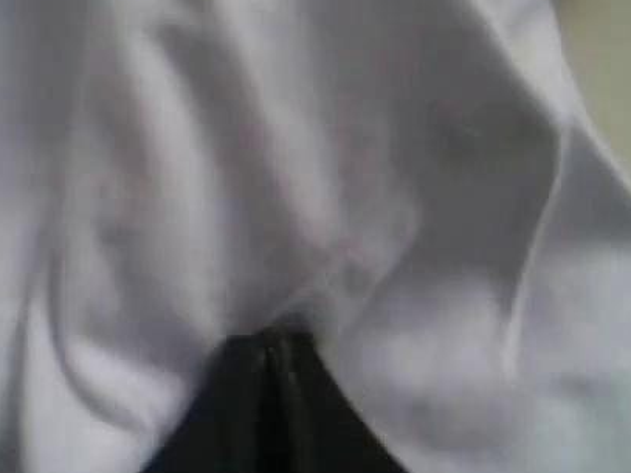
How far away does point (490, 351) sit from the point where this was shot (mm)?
135 millimeters.
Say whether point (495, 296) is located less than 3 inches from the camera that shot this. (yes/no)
No.
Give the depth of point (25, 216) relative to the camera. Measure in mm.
116 millimeters.
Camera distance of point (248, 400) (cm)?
9 centimeters.
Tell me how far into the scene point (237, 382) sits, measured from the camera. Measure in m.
0.10 meters.
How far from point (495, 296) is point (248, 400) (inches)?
2 inches.
